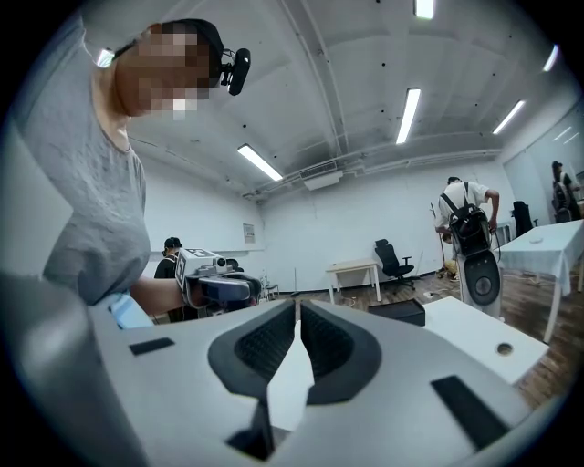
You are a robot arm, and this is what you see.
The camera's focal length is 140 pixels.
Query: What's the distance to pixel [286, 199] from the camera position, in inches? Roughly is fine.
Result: 168
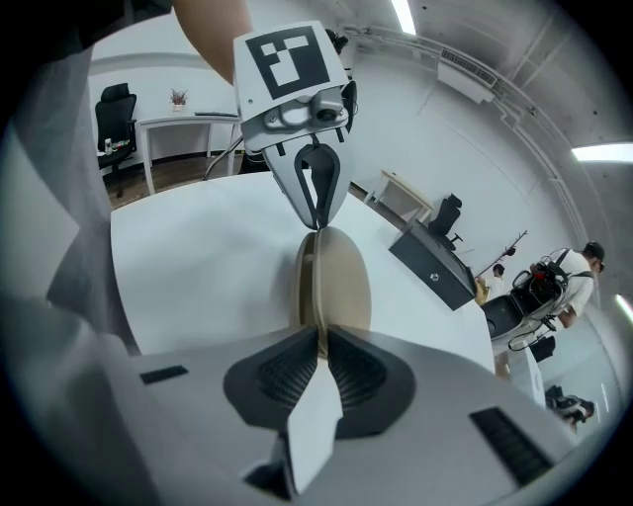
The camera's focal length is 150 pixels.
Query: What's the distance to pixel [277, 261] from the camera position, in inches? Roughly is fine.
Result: 8
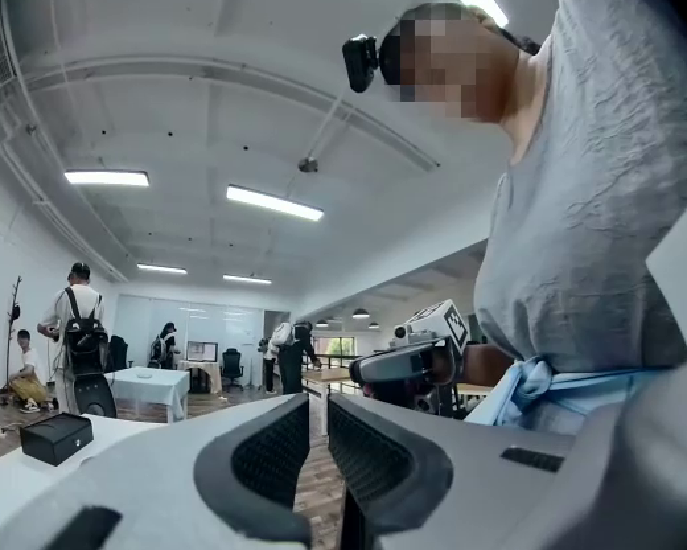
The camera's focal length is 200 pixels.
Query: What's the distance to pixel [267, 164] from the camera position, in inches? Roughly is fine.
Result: 102
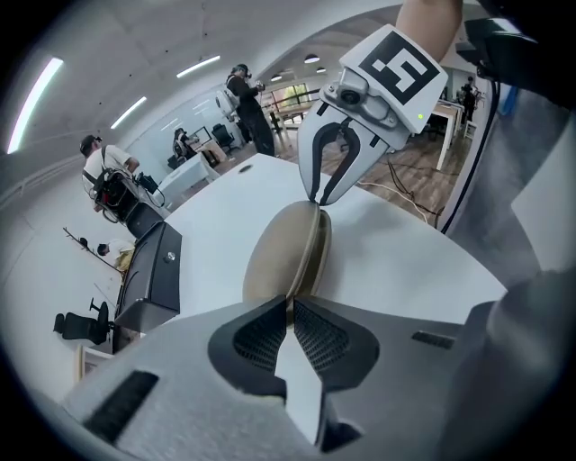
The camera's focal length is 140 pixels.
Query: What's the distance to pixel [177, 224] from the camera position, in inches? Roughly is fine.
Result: 16
